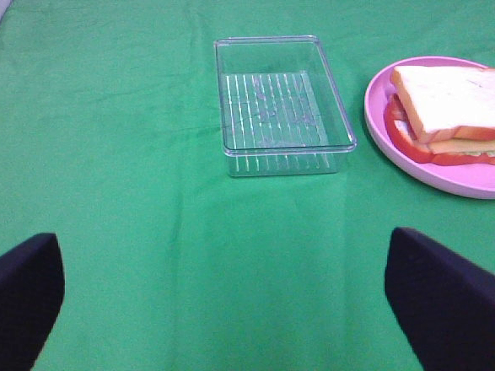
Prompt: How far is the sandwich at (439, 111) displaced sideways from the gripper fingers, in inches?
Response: 9.1 in right

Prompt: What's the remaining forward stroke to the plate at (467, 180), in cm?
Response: 29.3 cm

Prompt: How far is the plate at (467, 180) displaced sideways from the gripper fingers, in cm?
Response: 25.9 cm right

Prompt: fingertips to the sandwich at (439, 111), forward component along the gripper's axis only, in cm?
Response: 32.2 cm

